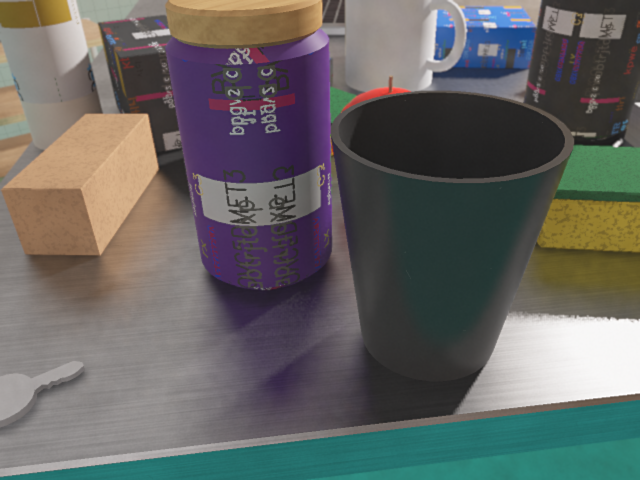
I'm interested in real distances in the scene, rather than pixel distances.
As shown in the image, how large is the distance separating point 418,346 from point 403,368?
1.8 centimetres

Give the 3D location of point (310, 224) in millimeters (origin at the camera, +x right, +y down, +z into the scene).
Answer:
(-5, -8, 288)

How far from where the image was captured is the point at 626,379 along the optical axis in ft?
0.807

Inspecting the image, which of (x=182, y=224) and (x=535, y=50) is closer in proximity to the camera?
(x=182, y=224)

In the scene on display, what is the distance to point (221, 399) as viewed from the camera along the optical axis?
24.2cm

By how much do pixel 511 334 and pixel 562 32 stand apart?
0.265m

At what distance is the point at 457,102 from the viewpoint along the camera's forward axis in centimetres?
25.3

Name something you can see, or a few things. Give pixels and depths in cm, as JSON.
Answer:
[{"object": "cup", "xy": [442, 231], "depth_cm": 19.4}, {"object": "jar", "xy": [255, 135], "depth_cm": 25.1}]

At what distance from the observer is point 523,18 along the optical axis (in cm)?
63.1

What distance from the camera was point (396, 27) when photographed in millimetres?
528

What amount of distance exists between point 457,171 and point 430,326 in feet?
0.262

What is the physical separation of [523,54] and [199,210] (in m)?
0.467

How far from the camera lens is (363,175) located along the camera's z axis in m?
0.197

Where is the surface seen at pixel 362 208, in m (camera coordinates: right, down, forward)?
(0.015, -0.011, 0.207)

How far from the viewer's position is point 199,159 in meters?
0.266

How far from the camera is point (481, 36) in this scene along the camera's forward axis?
60.8cm

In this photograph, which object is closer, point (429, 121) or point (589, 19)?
point (429, 121)
